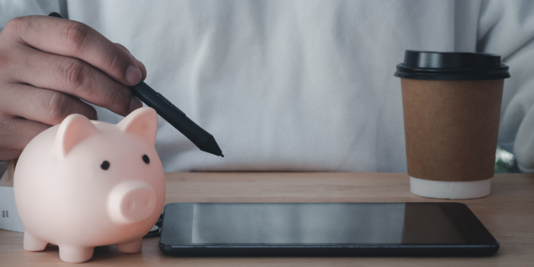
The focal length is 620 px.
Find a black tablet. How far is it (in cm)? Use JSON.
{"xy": [322, 229], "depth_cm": 40.1}
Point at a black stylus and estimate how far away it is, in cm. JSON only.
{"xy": [173, 115], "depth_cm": 43.0}
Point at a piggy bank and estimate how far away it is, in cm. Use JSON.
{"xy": [91, 185], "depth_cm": 34.1}
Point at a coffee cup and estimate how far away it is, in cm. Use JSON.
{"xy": [450, 121], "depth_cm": 48.2}
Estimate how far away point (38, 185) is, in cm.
34.7
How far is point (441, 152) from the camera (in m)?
0.49
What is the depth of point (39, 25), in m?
0.42
